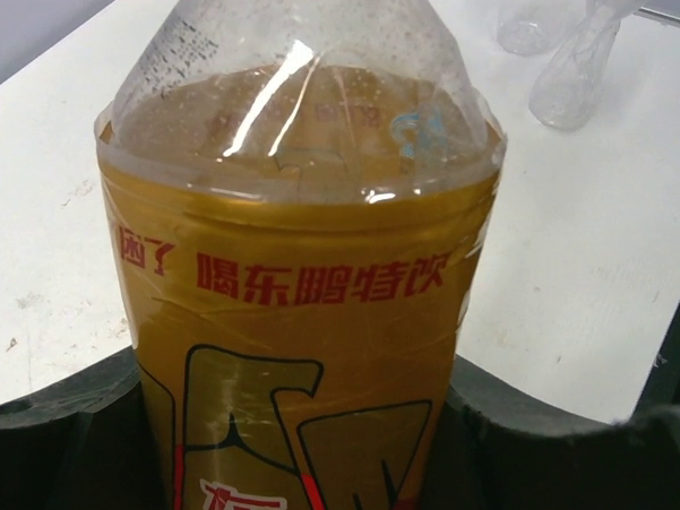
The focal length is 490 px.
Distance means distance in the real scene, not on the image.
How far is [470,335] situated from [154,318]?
0.338m

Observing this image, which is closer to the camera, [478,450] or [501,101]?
[478,450]

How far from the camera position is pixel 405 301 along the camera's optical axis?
66 millimetres

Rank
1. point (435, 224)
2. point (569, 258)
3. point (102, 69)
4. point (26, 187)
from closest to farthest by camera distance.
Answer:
point (435, 224)
point (569, 258)
point (26, 187)
point (102, 69)

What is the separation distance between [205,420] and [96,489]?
1.9 centimetres

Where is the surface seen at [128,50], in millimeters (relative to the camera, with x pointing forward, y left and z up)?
(565, 249, 241)

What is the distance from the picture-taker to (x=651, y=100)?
49.2 cm

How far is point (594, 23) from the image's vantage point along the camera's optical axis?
0.393 meters

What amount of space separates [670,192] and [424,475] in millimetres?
446

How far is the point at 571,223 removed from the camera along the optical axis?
426mm

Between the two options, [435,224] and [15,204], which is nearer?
[435,224]

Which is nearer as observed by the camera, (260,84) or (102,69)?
(260,84)

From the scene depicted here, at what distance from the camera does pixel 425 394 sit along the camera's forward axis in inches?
3.09

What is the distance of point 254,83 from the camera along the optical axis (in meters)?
0.064

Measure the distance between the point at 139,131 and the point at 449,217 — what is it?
4.2cm

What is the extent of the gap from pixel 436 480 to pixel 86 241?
0.428m

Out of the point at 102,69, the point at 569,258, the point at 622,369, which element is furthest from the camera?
the point at 102,69

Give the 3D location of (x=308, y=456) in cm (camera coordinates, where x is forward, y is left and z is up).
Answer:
(7.6, 0.5, -3.2)

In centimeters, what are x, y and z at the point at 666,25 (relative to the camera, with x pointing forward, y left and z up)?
(54.8, -35.5, 25.0)

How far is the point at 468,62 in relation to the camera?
529 mm

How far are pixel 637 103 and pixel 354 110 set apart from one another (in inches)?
20.93

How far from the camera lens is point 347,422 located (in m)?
0.074

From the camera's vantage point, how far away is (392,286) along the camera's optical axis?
6.4cm
